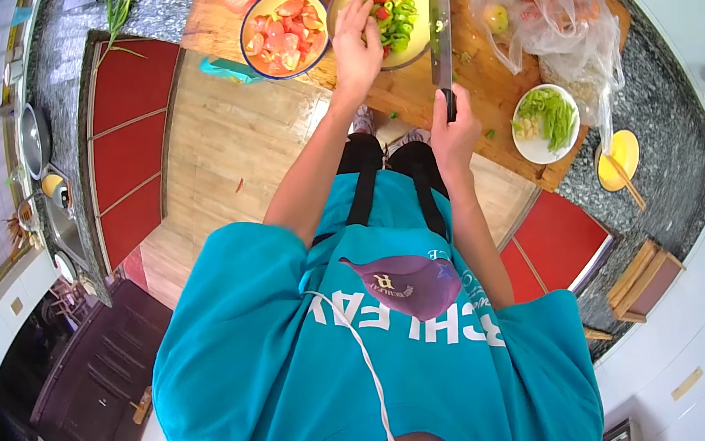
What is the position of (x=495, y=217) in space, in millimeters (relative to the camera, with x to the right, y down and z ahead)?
(768, -7, 1417)

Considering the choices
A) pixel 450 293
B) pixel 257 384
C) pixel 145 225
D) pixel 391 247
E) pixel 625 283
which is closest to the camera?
pixel 257 384

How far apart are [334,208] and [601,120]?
59.1 cm

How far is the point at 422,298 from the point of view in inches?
11.68

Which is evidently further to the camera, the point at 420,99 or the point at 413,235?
the point at 420,99

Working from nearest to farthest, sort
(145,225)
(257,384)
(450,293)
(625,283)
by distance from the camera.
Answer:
(257,384), (450,293), (625,283), (145,225)

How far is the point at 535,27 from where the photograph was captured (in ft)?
1.198

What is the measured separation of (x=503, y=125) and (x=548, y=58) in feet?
0.594

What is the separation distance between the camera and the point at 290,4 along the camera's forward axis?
0.391 metres

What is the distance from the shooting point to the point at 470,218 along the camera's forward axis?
400 millimetres

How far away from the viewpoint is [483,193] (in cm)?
137.4

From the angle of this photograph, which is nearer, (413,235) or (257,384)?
(257,384)

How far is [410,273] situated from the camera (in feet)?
1.082

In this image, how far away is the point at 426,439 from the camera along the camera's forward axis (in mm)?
157

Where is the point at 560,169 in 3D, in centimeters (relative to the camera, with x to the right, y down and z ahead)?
(50.1, -11.6, 55.1)

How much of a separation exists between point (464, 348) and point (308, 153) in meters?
0.306

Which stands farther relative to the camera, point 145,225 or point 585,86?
point 145,225

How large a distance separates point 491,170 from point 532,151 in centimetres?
84.7

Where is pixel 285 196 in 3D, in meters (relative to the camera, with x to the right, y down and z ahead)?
(-0.089, -0.031, 0.374)

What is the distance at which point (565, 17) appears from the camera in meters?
0.334

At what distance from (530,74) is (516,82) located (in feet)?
0.124

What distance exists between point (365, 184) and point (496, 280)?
0.281 m

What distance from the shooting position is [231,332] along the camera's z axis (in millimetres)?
216
